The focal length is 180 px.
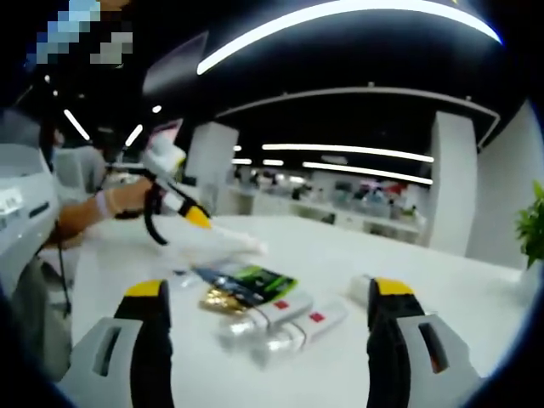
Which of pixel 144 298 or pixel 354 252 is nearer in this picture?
pixel 144 298

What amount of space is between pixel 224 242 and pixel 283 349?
359mm

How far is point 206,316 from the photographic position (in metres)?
0.176

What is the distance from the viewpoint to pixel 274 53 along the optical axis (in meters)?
2.049

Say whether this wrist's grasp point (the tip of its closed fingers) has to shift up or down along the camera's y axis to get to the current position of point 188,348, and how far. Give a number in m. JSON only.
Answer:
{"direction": "down", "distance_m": 0.083}

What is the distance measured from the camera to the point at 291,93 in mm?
2865

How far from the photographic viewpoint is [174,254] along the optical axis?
32.5 cm

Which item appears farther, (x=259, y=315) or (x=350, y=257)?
(x=350, y=257)

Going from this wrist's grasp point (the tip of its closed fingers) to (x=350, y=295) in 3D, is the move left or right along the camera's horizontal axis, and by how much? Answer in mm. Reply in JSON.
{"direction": "right", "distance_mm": 130}

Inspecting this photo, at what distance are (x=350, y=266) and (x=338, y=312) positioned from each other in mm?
263

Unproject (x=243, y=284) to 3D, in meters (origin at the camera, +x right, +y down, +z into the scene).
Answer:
(-0.042, 0.126, 0.264)

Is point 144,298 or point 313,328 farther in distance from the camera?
point 313,328

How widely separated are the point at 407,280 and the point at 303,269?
276 mm

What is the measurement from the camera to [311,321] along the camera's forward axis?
159mm

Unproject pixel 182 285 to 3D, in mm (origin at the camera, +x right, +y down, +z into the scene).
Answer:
(-131, 120, 228)

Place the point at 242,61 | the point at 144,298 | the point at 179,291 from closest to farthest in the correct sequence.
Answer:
the point at 144,298 → the point at 179,291 → the point at 242,61

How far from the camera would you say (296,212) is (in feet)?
10.273

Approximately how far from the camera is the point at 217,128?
4.514 meters

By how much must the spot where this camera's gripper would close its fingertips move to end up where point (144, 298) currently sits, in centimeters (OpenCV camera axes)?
(-7.8, -0.5, -5.8)

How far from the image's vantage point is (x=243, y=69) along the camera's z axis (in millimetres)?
2528

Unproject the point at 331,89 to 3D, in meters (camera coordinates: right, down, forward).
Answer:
(1.009, -1.875, 2.380)

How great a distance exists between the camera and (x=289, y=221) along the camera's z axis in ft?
3.260

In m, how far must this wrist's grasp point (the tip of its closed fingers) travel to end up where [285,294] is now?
0.154

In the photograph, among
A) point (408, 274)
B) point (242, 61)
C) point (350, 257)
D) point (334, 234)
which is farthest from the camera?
point (242, 61)

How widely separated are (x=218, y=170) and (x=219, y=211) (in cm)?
130.1

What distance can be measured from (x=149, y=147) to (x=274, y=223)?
667mm

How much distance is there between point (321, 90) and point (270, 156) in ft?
9.394
